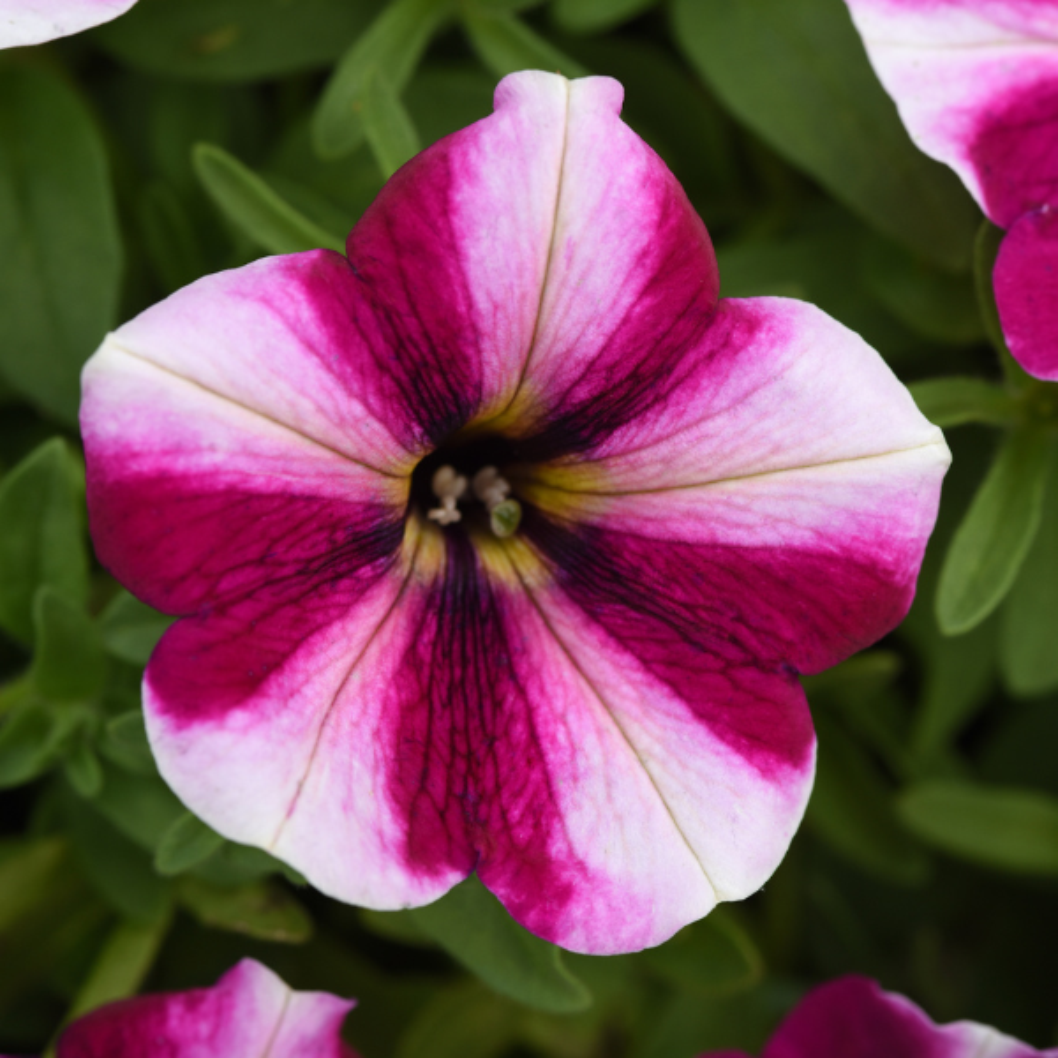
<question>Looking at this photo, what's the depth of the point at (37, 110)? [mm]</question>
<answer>About 188 mm from the camera.</answer>
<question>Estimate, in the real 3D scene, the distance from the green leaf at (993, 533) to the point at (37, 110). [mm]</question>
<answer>roughly 96 mm</answer>
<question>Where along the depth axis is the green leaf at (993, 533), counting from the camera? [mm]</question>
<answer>I'd estimate 173 mm.</answer>
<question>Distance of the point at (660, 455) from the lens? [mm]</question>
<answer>149 mm.</answer>
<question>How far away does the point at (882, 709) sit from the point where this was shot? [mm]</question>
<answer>The point at (882, 709) sits about 209 mm away.</answer>
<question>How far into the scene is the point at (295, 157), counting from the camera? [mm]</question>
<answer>I'd estimate 195 mm.</answer>
